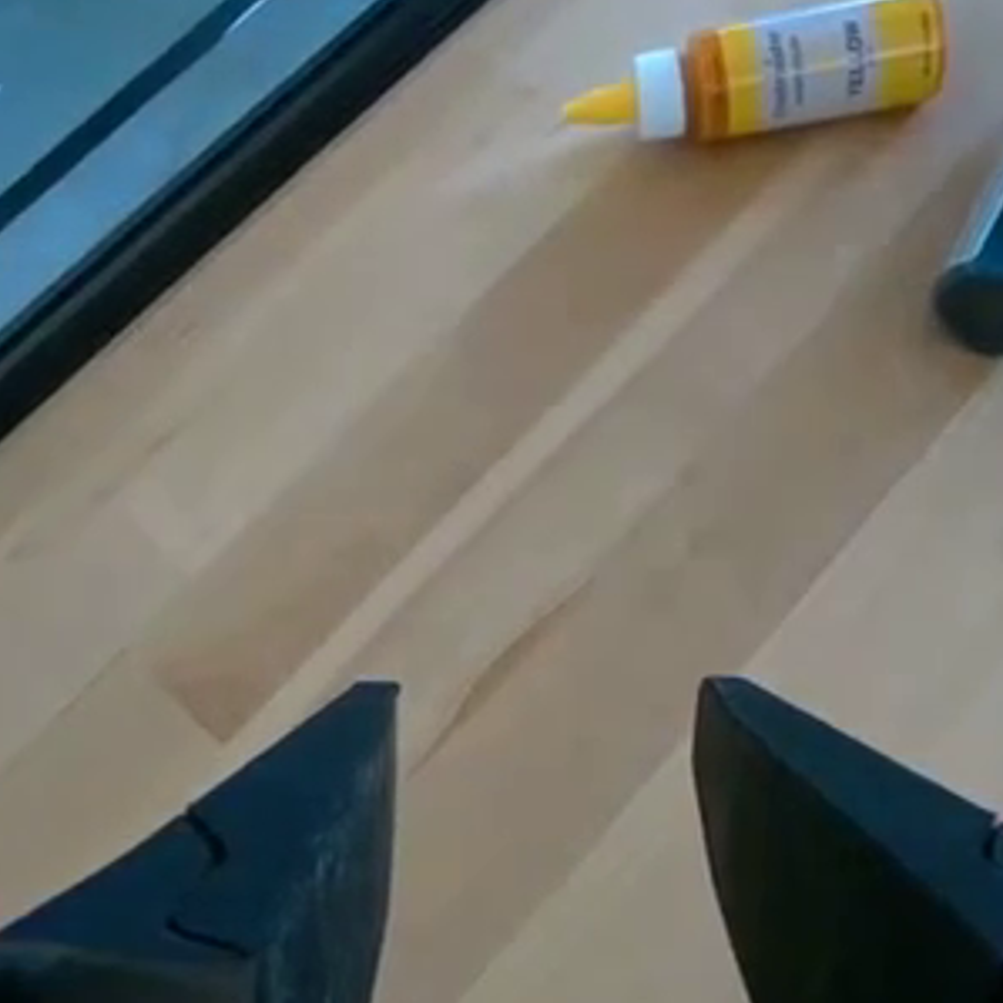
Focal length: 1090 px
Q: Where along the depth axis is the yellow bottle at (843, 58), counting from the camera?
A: 13.4 inches.
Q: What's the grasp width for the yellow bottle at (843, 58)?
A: 1.3 inches.
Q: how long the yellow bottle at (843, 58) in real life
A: 4.7 inches.
